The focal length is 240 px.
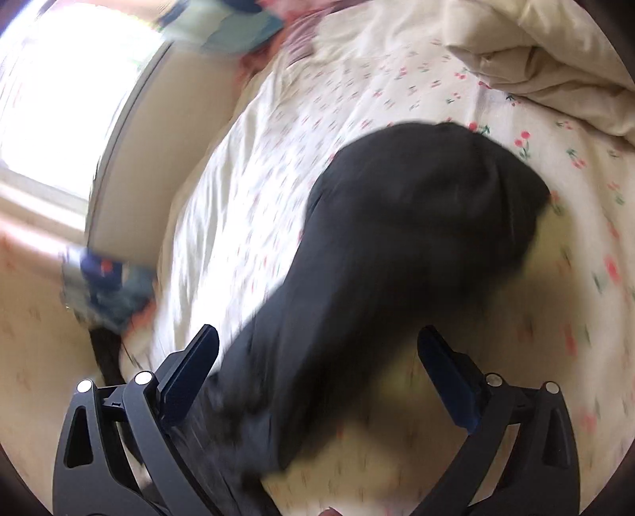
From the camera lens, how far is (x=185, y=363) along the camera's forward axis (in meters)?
0.081

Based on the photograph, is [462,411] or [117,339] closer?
[462,411]

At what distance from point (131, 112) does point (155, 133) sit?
5.86 inches

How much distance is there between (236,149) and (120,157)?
60.9cm

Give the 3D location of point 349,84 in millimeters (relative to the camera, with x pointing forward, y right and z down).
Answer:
(305, 54, -269)

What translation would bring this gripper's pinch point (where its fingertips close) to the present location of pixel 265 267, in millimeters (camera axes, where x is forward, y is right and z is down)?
(203, -68, -26)

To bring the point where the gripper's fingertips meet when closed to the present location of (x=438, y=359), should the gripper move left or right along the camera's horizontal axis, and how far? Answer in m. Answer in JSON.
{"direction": "right", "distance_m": 0.049}

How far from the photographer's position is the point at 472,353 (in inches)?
4.35

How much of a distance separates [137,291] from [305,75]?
38.54 inches

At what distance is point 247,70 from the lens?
0.713 m

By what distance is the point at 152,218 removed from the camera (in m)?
0.844

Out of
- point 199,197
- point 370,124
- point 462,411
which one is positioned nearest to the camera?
point 462,411

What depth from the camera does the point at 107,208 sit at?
726 millimetres

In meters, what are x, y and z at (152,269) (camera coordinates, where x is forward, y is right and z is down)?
(0.927, -0.727, 0.046)

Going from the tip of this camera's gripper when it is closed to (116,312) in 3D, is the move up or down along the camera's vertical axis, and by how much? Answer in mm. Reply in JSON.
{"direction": "down", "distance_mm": 200}

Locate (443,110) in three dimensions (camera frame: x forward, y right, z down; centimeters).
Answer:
(16.4, 11.4, -13.1)

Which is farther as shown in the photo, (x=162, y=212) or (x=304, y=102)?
(x=162, y=212)

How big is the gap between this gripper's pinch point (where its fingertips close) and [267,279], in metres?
0.199

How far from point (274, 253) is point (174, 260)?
493 millimetres

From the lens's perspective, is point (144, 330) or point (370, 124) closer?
point (370, 124)

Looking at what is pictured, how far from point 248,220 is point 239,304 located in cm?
14.8

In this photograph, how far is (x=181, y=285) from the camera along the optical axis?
0.603 m

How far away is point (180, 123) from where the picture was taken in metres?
0.735

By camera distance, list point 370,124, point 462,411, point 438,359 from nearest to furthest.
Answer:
point 462,411, point 438,359, point 370,124

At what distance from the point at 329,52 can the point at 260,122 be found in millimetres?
222

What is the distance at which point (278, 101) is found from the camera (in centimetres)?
44.8

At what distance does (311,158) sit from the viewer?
31.8 cm
